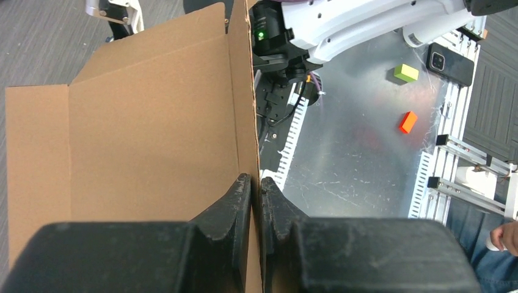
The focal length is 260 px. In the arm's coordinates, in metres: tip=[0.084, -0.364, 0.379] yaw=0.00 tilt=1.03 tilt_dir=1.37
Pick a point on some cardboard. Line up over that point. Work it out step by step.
Cardboard: at (132, 140)
Spot straight below the gripper: (196, 180)
Gap right in the image ~ -0.074 m
Gap up in the image ~ 0.031 m
Image right, in the arm's axes = (cos(yaw), sin(yaw)) = (cos(0.00), sin(0.00)) = (1.000, 0.000)
Image up, in the arm's axes = (-sin(yaw), cos(yaw)) = (0.000, 1.000)
Move = gap right * image right + gap up * image up = -0.074 * (1.000, 0.000) + 0.031 * (0.000, 1.000) = (-0.074, 0.031) m
Goal = tip + move = (0.084, -0.364) + (-0.074, 0.031) = (0.010, -0.333) m
Length of the move = sqrt((-0.074)**2 + 0.031**2) = 0.080 m
Lined up to begin with (within 0.02 m)? 0.080 >= 0.02, so no
